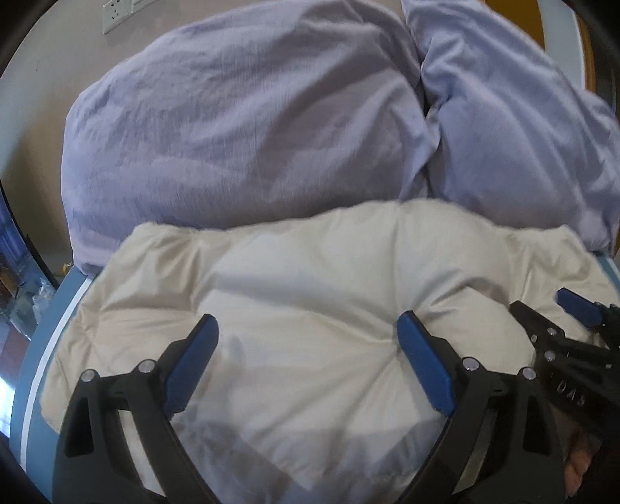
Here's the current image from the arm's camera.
distant one of point (441, 266), point (252, 142) = point (252, 142)
point (449, 296) depth (from camera) = 107 mm
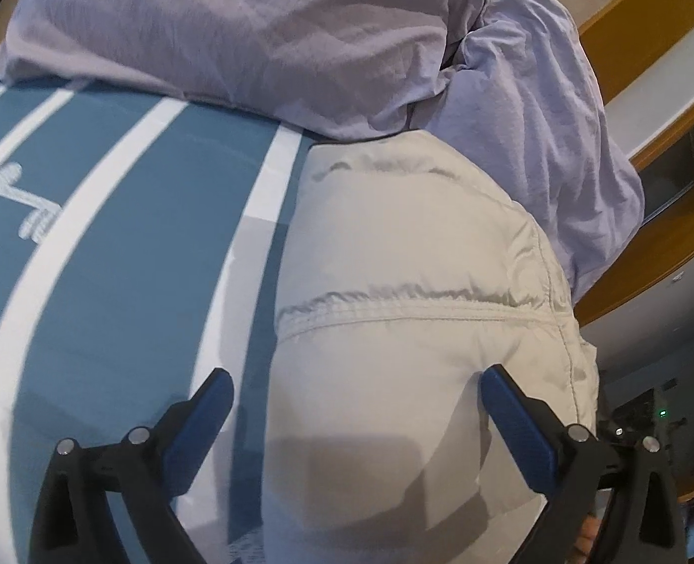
distant one of point (212, 117), point (327, 290) = point (212, 117)
point (255, 538) depth (from camera) = 113 mm
